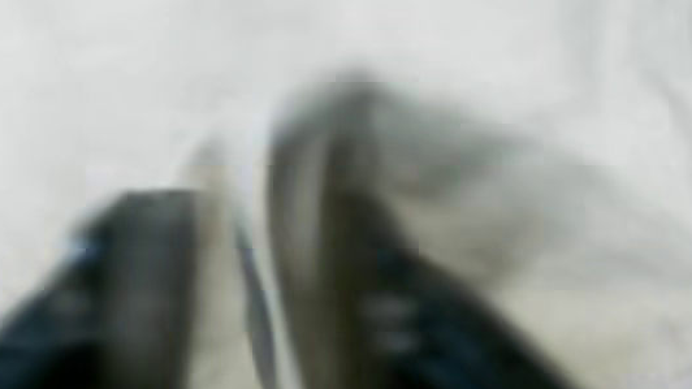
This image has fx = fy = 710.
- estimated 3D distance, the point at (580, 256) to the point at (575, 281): 0.2 inches
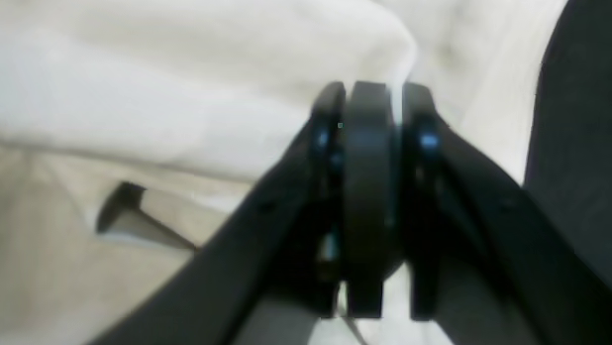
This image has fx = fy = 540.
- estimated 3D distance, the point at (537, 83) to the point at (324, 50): 2.2 inches
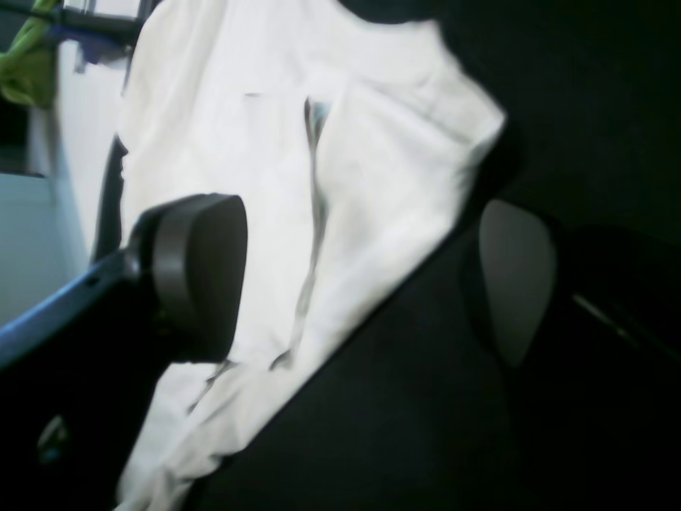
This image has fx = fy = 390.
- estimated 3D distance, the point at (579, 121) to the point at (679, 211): 1.8 inches
